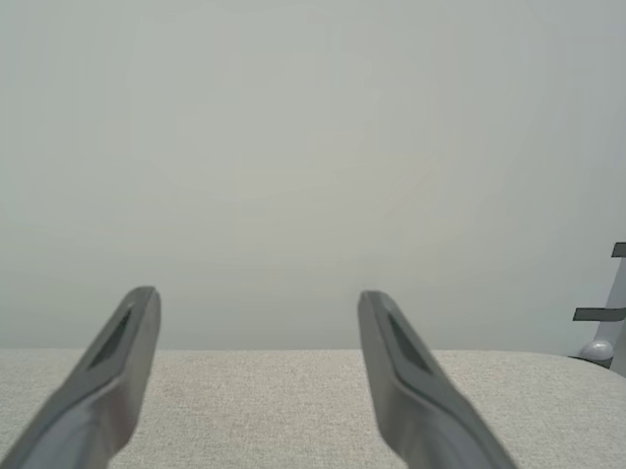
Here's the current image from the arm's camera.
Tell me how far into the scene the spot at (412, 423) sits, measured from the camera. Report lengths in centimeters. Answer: 8.0
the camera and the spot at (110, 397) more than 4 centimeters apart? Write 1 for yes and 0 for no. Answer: 1
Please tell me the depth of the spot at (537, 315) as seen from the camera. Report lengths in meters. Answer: 0.698
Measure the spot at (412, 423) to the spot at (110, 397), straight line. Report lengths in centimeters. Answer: 4.9
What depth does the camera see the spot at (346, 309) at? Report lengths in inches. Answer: 26.9
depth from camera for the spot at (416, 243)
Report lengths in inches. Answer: 25.5
